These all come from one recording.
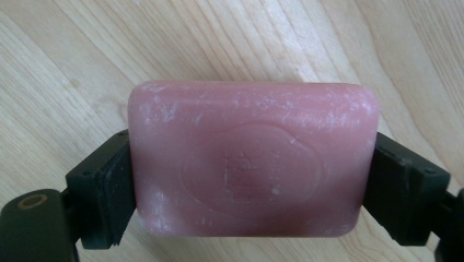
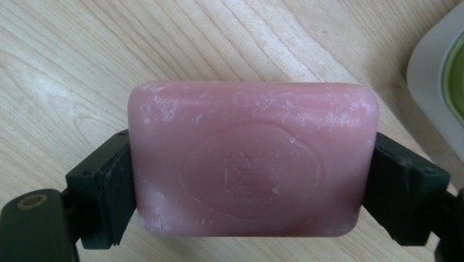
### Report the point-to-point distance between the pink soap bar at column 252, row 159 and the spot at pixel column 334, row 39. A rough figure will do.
Estimated: 8cm.

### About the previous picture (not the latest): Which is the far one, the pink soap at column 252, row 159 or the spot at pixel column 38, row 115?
It would be the spot at pixel column 38, row 115.

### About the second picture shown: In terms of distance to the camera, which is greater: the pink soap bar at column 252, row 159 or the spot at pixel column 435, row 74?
The spot at pixel column 435, row 74 is farther.

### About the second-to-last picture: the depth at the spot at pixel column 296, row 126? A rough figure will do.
The camera is 6cm from the spot at pixel column 296, row 126.

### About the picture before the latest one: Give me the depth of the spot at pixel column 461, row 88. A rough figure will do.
11cm from the camera.

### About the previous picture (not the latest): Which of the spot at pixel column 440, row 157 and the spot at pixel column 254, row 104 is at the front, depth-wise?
Pretty sure it's the spot at pixel column 254, row 104.

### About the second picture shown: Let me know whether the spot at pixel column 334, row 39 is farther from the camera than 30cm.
Nope

